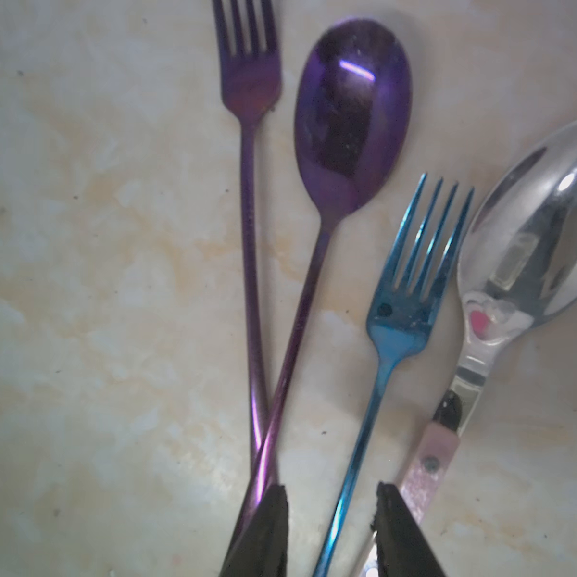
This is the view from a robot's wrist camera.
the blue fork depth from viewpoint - 11.5 centimeters
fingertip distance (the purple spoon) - 11.7 centimeters
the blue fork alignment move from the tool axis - Right: 1.9 centimeters / up: 3.3 centimeters
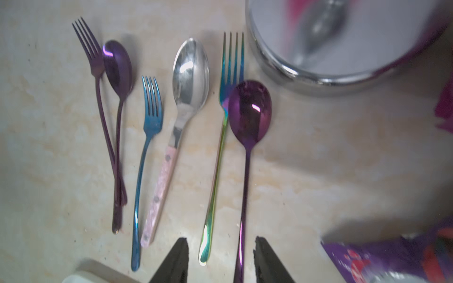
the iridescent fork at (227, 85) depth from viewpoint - 16.3 centimeters
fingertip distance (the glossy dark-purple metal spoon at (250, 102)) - 9.5 centimeters
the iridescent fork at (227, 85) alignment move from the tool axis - Left: 0.3 centimeters / up: 6.6 centimeters
